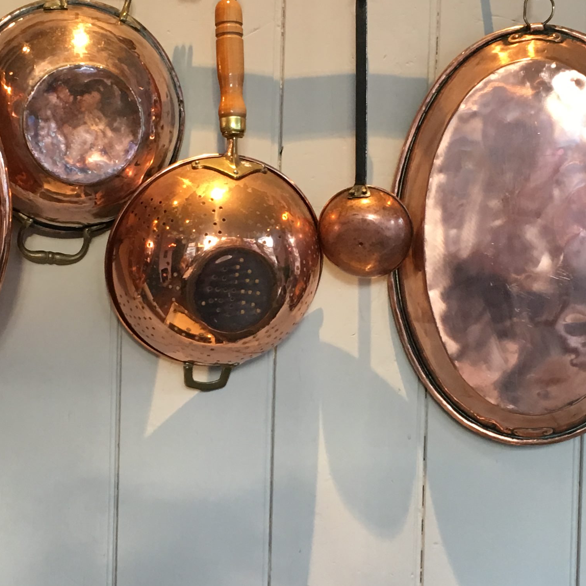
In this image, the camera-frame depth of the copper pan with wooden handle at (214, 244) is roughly 92.1 cm.
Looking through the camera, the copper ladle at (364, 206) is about 91.8 cm away.
